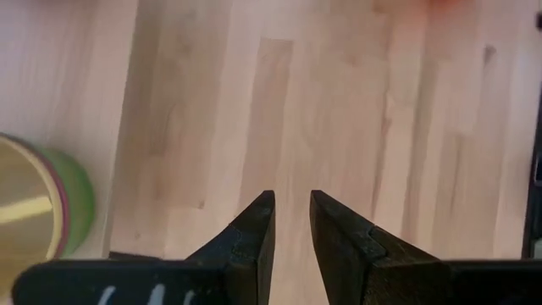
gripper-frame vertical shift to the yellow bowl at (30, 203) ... down 2.1 inches
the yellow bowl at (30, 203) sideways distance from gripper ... left 8.0 inches
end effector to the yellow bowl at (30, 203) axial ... 3.6 inches
